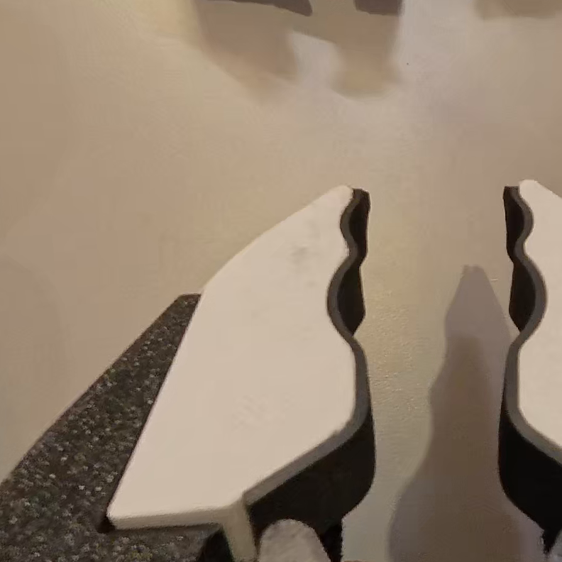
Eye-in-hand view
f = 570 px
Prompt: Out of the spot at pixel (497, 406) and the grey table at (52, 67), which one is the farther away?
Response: Looks like the grey table at (52, 67).

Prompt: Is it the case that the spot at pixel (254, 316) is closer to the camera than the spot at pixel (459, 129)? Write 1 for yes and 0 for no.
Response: 1

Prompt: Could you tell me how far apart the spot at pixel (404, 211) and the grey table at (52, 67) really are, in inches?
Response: ~4.3 inches

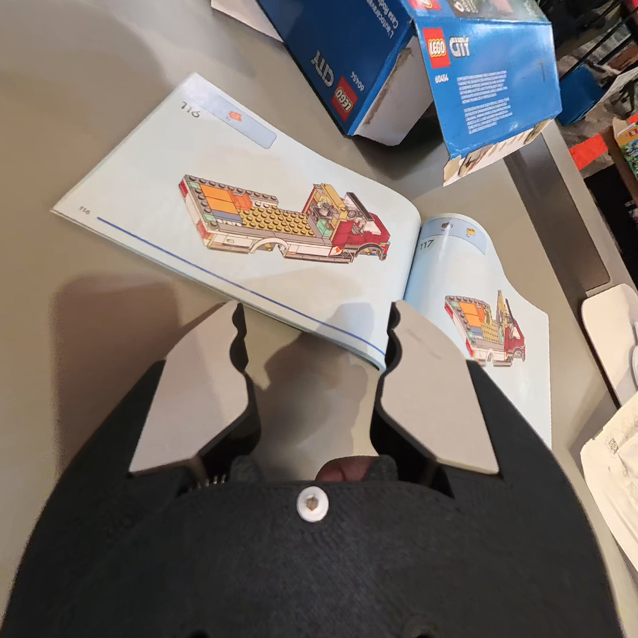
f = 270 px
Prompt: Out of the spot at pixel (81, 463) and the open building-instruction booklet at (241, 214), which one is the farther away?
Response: Looks like the open building-instruction booklet at (241, 214).

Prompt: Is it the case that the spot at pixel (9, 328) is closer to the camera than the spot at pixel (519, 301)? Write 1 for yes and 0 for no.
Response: 1

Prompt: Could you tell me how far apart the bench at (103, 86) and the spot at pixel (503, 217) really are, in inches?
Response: ~13.6 inches

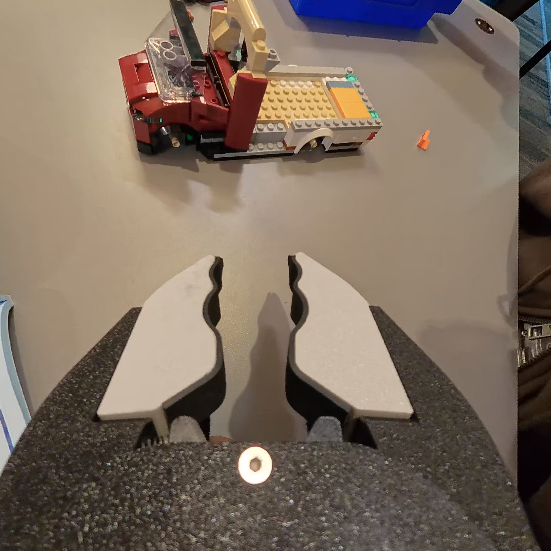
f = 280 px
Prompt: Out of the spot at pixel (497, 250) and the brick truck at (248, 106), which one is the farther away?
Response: Looks like the spot at pixel (497, 250).

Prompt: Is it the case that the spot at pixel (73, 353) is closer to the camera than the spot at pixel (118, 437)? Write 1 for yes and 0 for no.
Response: 0

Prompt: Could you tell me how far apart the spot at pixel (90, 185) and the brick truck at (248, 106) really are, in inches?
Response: ~4.2 inches

